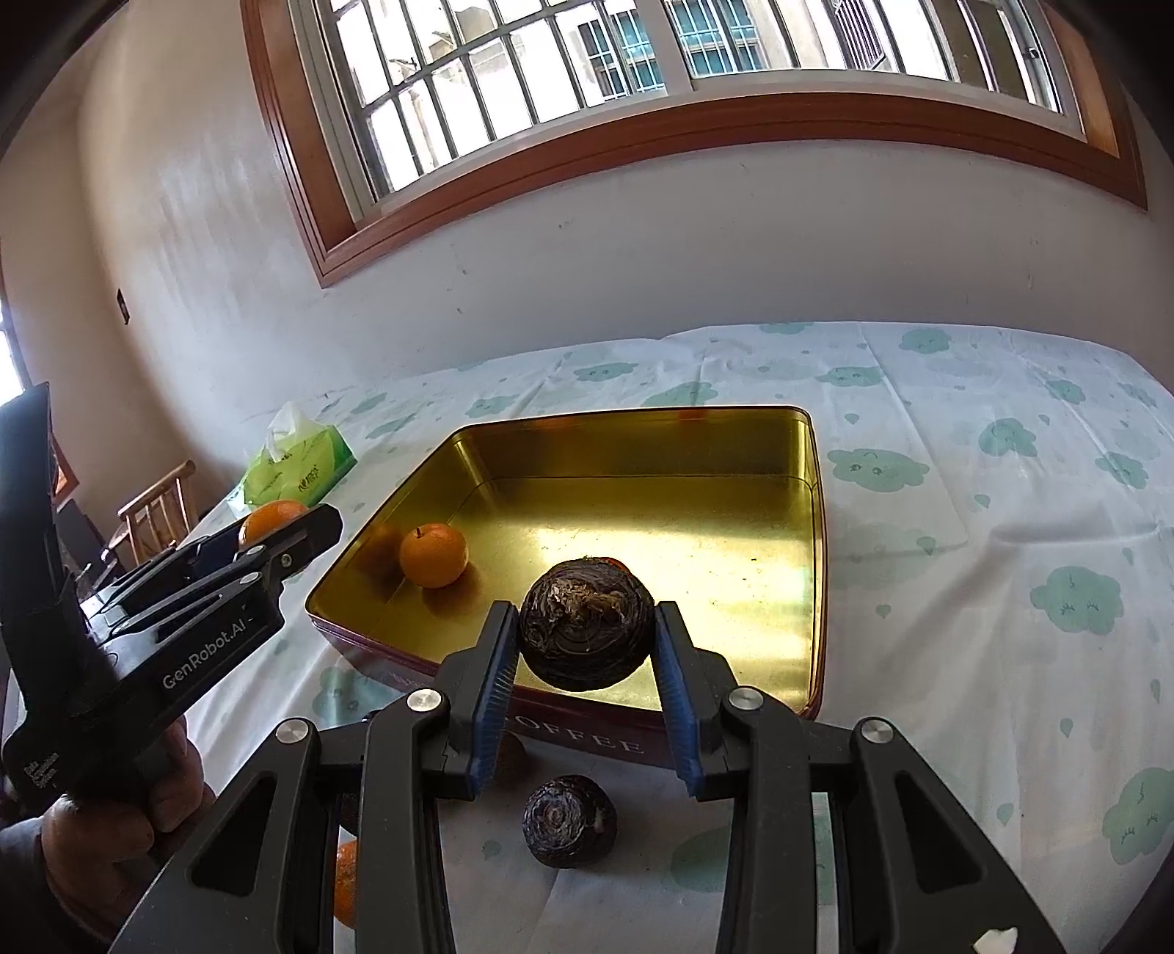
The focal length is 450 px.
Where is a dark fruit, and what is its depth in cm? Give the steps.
Location: (588, 627)
Opposite edges: (520, 624), (654, 624)
Span in pixels = 654 - 520 = 134 px
Physical span ~ 3.4 cm
Depth = focal length * physical span / span in pixels = 450 * 3.4 / 134 = 11.4 cm
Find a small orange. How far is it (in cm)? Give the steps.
Location: (434, 555)
Opposite edges: (433, 523), (433, 588)
Span in pixels = 588 - 523 = 65 px
Physical span ~ 3.7 cm
Depth = focal length * physical span / span in pixels = 450 * 3.7 / 65 = 25.6 cm
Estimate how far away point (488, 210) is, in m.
0.579
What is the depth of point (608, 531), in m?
0.260
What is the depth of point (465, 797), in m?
0.064
